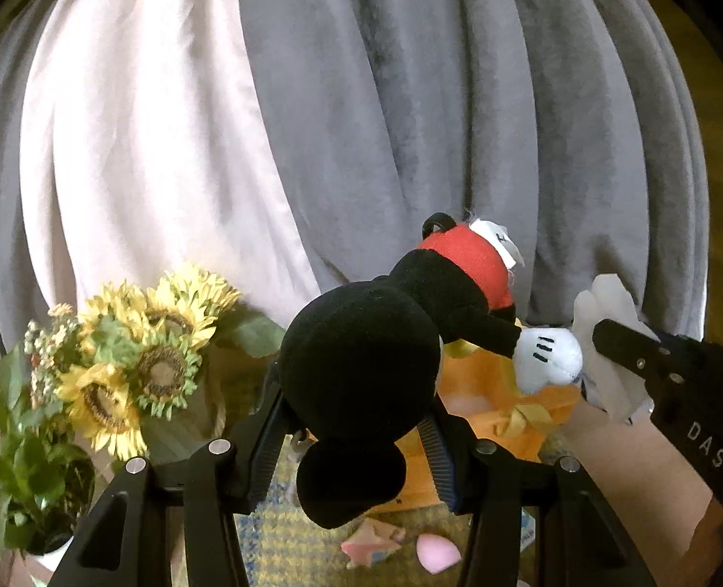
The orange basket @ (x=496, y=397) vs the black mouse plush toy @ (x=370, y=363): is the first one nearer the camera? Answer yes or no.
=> no
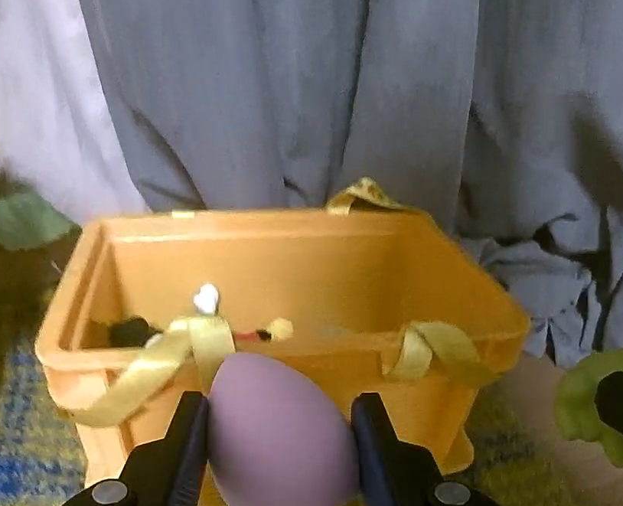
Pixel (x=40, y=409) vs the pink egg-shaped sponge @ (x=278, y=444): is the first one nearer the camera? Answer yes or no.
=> no
